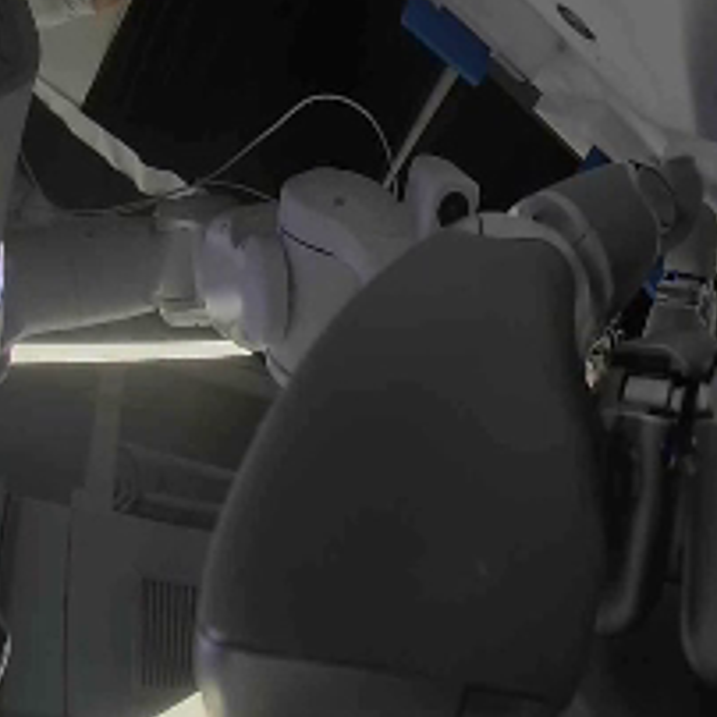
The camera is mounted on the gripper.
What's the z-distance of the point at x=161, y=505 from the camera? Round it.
8 feet.

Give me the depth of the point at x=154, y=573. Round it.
7 feet.

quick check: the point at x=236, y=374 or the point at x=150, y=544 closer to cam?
The point at x=150, y=544.

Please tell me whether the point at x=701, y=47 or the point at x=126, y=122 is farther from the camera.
The point at x=126, y=122.

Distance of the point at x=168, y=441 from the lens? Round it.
8 feet.

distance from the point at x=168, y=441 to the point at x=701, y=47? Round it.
9 feet.

